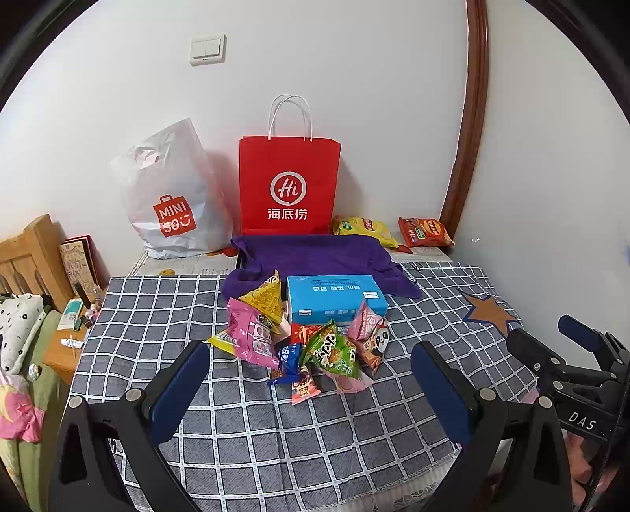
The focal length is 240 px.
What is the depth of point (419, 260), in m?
0.627
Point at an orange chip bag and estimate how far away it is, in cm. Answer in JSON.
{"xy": [418, 232], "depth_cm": 71.0}
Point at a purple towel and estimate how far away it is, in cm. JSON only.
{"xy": [296, 255], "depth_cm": 58.0}
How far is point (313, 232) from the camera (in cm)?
61.3
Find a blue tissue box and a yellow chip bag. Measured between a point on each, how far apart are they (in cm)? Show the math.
Blue tissue box: pixel (318, 299), depth: about 36.6 cm
Yellow chip bag: pixel (377, 230), depth: about 68.0 cm
Difference in the image plane: about 24.7 cm
Depth difference = 68.0 - 36.6 = 31.4 cm
Distance = sqrt(difference in the image plane^2 + depth difference^2) = sqrt(24.7^2 + 31.4^2) = 40.0 cm
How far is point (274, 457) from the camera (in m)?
0.208
